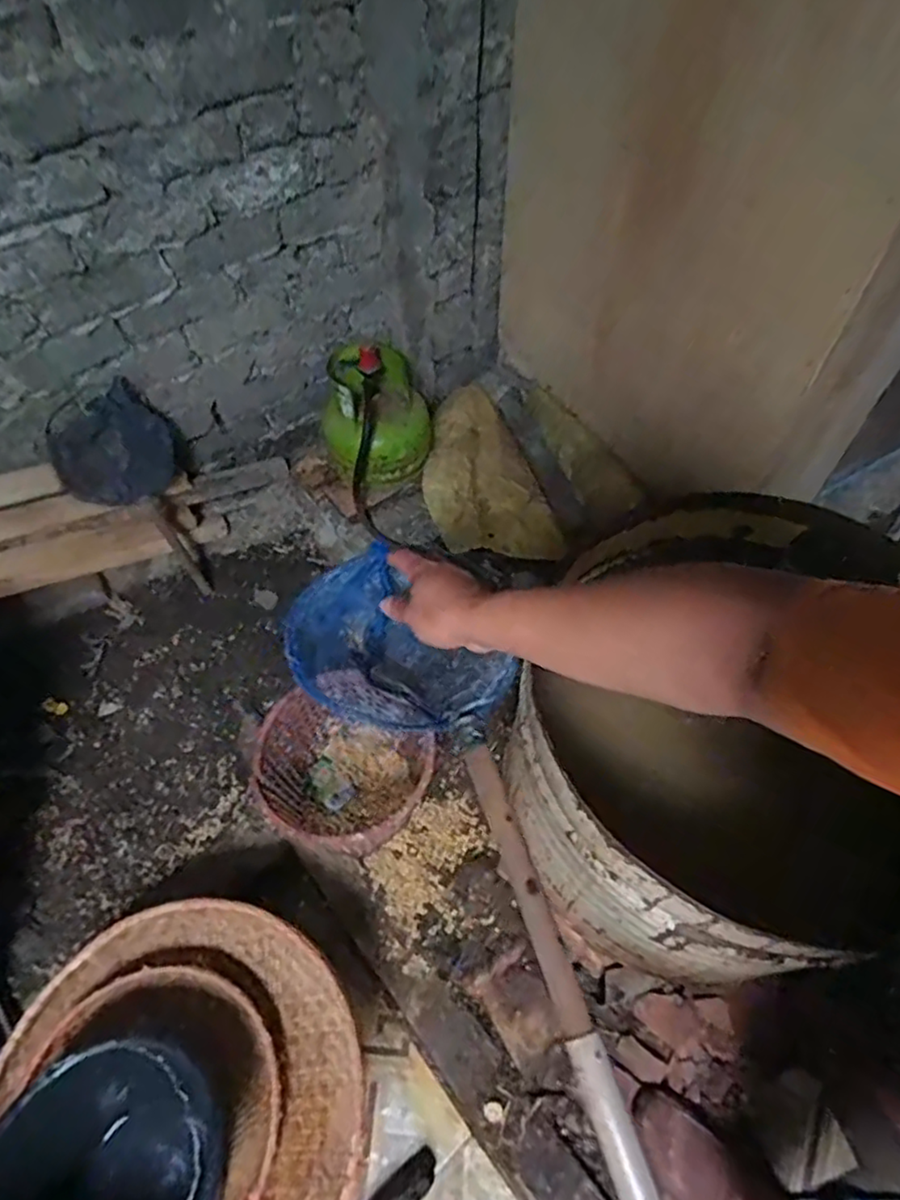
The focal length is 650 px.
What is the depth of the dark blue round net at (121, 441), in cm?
139.6
